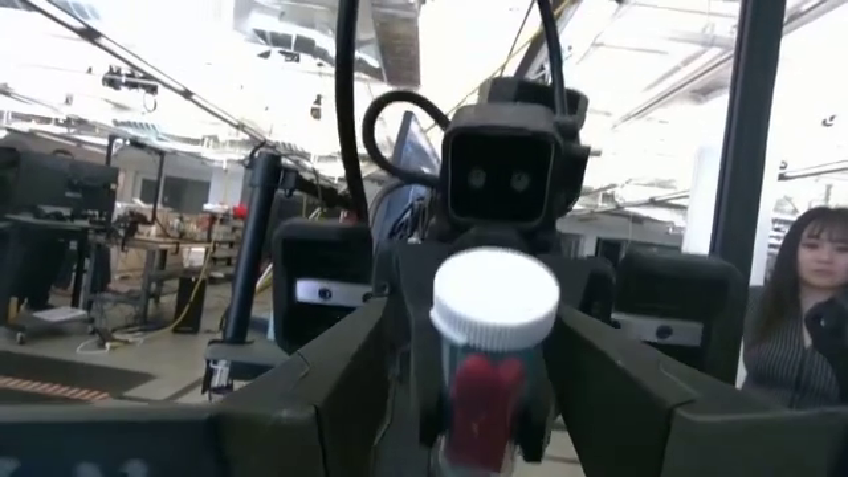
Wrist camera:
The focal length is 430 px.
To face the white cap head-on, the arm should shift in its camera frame up.
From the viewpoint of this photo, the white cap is 8.9 cm away.
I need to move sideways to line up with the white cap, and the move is 0.4 cm to the right.
